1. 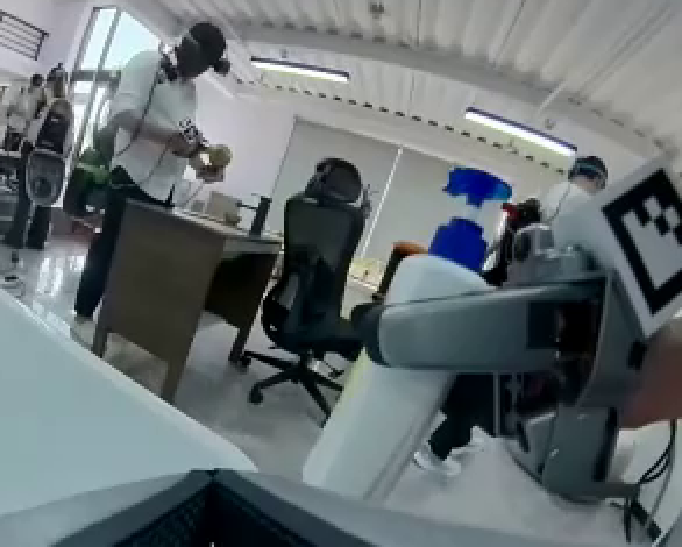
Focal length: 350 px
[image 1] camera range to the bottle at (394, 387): 170 millimetres
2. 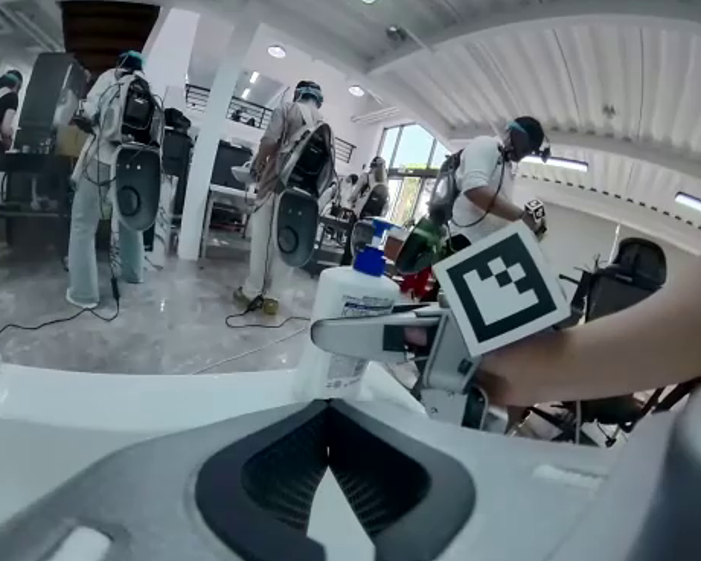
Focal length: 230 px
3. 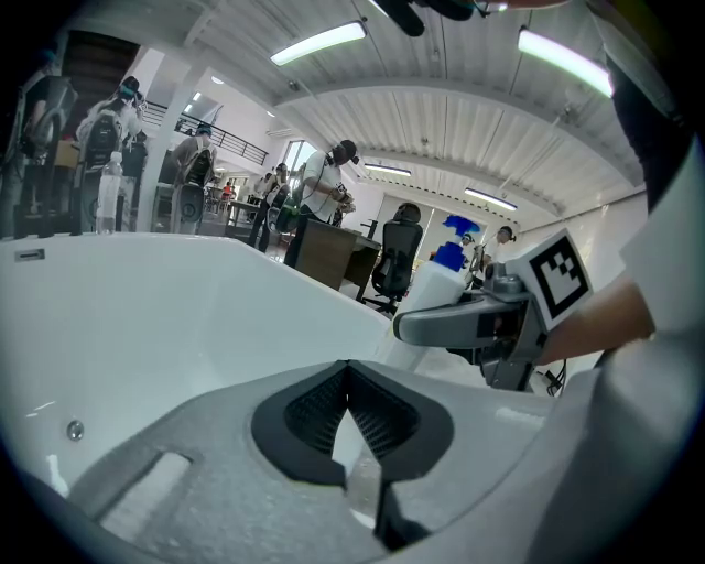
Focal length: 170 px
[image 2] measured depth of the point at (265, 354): 1139 millimetres
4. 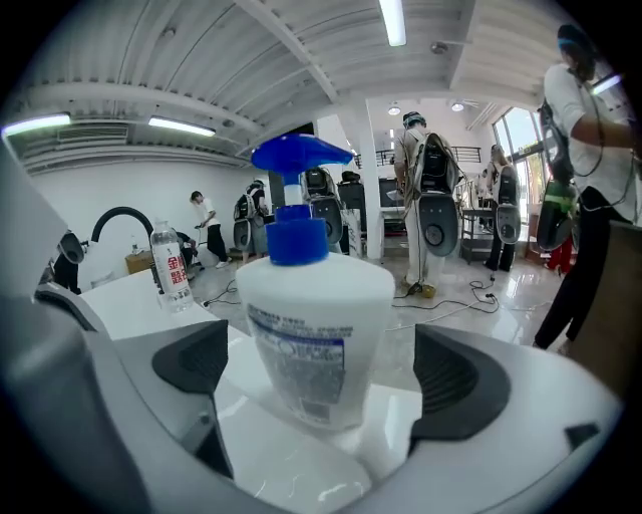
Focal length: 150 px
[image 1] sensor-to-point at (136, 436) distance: 388 millimetres
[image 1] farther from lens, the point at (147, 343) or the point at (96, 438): the point at (147, 343)
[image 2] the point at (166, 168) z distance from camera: 1760 millimetres
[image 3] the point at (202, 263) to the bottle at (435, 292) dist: 682 millimetres
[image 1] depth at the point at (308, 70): 3582 millimetres
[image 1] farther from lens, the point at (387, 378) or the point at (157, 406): the point at (157, 406)
